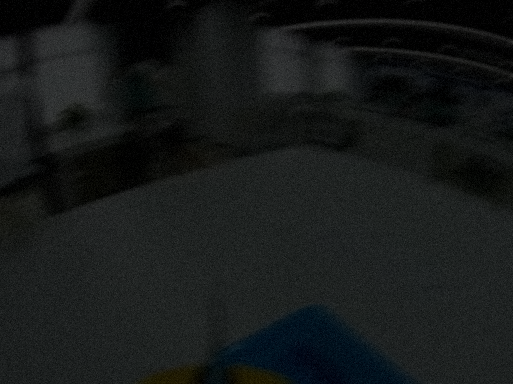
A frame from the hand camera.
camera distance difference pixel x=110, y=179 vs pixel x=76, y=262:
2.15 meters.
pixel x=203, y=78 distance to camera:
4.16 meters.
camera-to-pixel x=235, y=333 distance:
0.27 meters.
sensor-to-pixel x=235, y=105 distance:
4.07 meters.
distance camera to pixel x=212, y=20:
3.60 meters.
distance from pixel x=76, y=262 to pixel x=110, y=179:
2.46 meters.
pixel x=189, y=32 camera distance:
4.23 meters.
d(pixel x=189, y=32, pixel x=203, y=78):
1.04 meters.
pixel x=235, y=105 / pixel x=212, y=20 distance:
1.42 meters.
